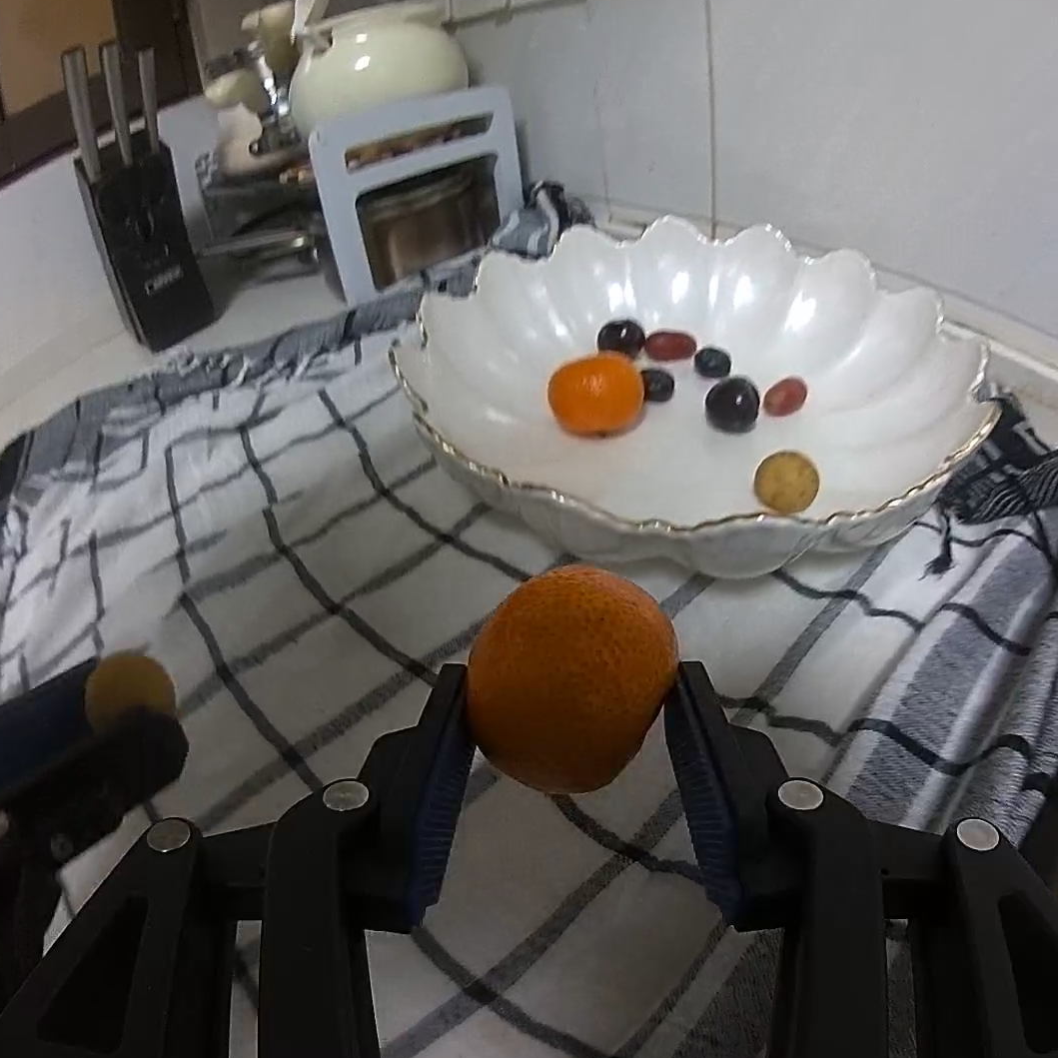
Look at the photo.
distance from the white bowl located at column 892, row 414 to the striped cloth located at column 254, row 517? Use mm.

~339 mm

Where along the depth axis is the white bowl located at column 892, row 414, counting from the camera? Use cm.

Estimated at 28.6 cm.

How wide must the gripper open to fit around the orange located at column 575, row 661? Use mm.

35 mm wide.

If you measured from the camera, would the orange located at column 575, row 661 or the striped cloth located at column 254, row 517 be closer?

The orange is nearer.

